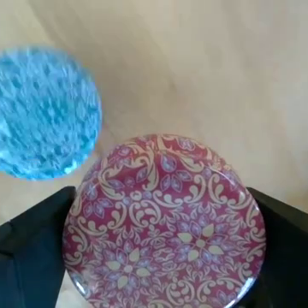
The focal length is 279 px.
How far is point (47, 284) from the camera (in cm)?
7.8
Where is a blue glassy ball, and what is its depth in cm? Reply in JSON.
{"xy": [31, 113], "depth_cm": 12.1}
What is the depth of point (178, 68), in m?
0.156
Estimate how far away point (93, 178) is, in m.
0.080
